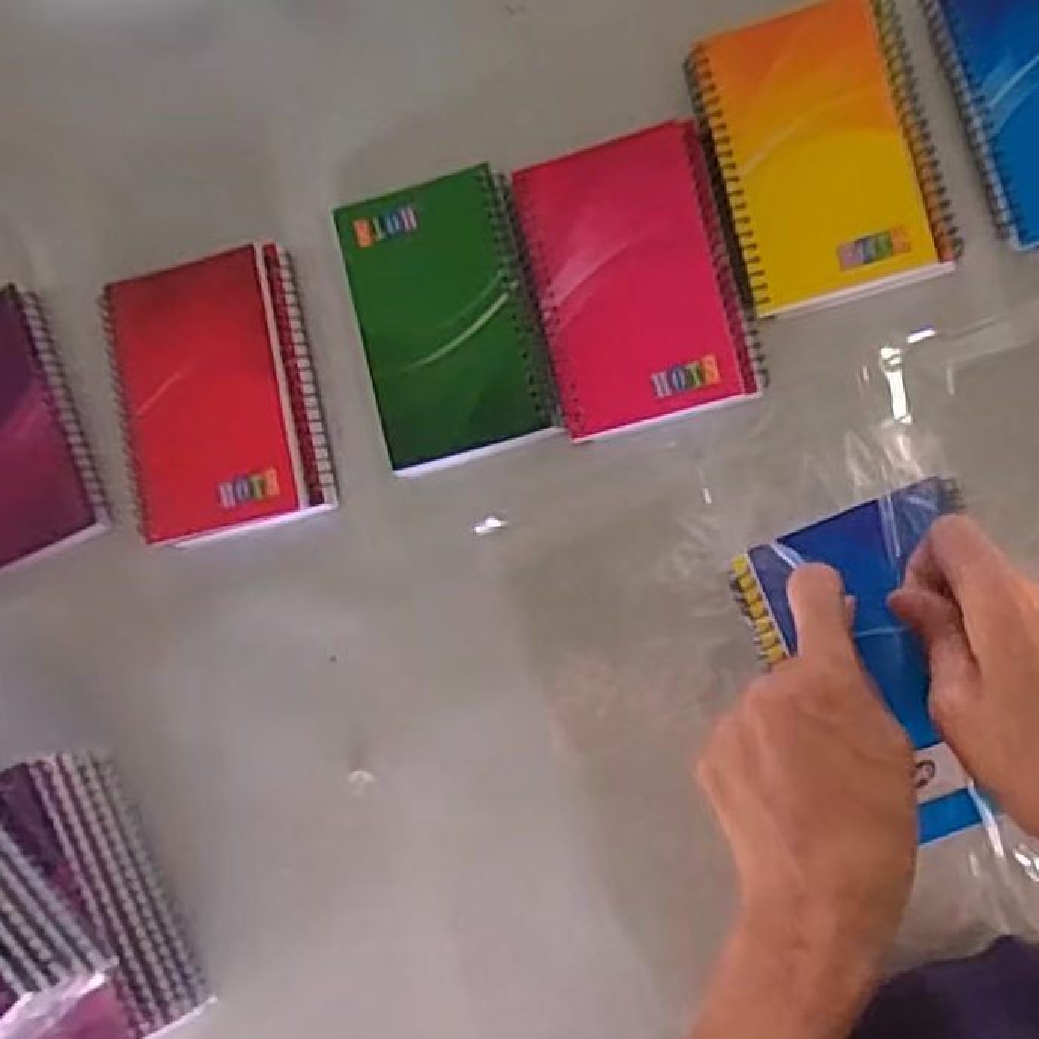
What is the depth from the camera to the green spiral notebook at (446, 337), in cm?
49.9
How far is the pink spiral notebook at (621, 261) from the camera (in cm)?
48.0
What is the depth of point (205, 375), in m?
0.50
